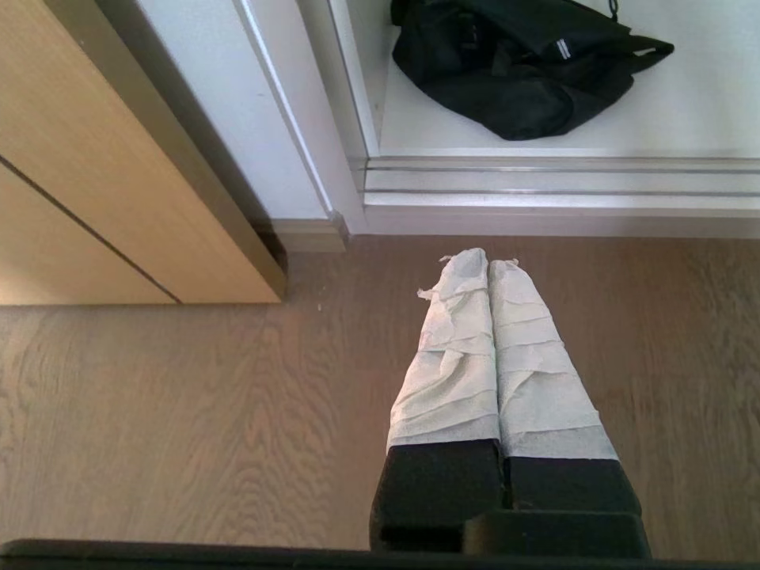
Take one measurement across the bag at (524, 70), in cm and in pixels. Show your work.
Physical size ≈ 38.8 cm
Endpoints: (400, 70), (646, 70)
Size in the image = 646 - 400 = 246 px
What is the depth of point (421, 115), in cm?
80.4
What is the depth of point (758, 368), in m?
0.690
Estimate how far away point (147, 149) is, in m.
0.431
